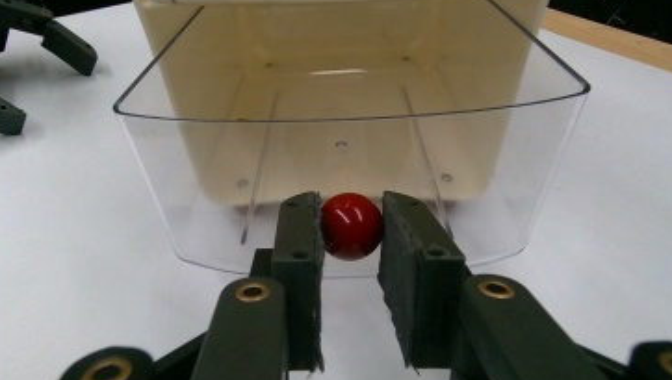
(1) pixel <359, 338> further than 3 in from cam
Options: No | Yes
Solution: Yes
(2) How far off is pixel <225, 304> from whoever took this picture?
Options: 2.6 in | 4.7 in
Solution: 2.6 in
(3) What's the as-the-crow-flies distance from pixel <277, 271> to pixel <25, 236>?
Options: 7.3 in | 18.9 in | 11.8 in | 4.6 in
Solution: 7.3 in
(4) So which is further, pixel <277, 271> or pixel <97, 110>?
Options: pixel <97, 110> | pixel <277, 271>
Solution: pixel <97, 110>
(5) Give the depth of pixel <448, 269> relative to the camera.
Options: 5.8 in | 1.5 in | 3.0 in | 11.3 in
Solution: 3.0 in
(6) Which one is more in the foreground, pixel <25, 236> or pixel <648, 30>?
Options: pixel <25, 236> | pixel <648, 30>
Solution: pixel <25, 236>
